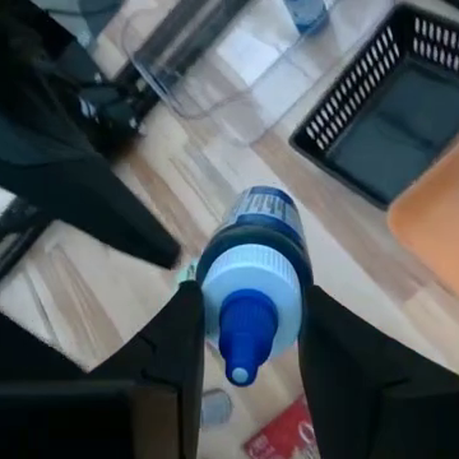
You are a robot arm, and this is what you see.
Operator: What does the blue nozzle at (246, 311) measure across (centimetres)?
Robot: 1 centimeter
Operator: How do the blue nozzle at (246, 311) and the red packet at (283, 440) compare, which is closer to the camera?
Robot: the blue nozzle
